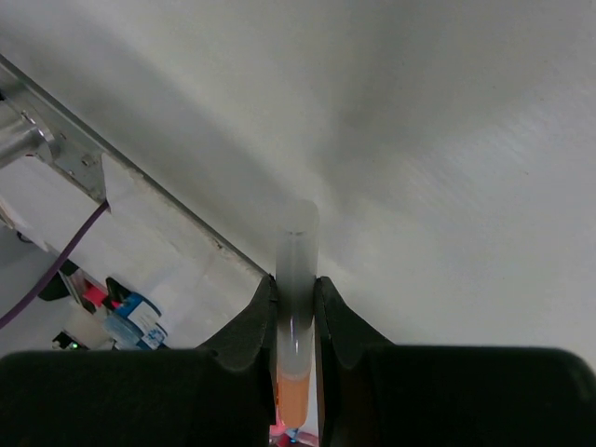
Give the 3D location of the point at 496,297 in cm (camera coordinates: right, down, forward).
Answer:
(10.1, 3.6, 19.1)

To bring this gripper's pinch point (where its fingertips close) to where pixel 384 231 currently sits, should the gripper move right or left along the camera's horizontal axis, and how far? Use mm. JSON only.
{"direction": "right", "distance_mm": 46}

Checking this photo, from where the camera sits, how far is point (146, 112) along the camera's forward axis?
23.9 cm

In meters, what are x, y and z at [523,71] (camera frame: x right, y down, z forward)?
(0.069, -0.050, 0.115)

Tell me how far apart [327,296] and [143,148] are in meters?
0.222

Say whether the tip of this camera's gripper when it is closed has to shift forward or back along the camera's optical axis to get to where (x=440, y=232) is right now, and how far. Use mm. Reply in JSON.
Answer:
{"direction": "forward", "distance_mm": 31}

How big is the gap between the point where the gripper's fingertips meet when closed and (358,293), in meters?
0.120

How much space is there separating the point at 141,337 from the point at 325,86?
587mm

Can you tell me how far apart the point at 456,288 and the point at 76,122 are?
31.5 cm

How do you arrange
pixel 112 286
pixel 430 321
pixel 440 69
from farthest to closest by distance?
pixel 112 286, pixel 430 321, pixel 440 69

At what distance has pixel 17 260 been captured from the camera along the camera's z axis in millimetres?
1296

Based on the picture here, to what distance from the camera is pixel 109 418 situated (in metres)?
0.030

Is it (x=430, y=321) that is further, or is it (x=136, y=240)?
(x=136, y=240)

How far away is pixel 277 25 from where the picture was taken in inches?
5.84

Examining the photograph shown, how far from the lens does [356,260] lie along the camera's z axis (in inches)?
9.18

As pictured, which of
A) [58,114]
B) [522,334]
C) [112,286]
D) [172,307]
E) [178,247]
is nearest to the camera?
[522,334]

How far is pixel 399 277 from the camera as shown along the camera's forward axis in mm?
223

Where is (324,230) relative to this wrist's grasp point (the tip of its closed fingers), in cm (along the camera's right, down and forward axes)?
(1.5, -2.0, 8.0)

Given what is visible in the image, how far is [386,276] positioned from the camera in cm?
22.8

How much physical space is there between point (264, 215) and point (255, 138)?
0.064 m

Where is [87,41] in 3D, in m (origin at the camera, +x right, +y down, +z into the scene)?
(-0.133, -0.114, 0.220)

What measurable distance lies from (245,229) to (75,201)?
0.952 ft

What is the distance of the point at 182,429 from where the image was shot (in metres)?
0.033

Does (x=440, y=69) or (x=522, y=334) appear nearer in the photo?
(x=440, y=69)

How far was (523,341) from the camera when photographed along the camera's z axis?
204mm

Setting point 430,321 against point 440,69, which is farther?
point 430,321

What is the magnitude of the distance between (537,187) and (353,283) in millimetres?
138
